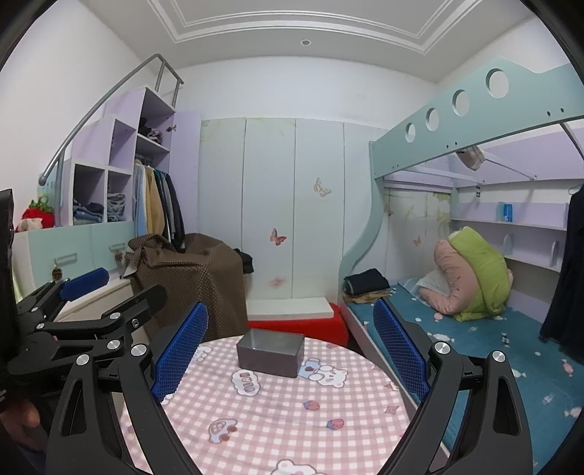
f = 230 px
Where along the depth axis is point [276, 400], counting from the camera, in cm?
37.3
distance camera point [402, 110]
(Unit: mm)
1698
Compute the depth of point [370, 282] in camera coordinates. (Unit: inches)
61.7
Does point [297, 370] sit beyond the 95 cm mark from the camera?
No.
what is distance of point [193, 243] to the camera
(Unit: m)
1.503
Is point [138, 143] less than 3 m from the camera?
Yes.
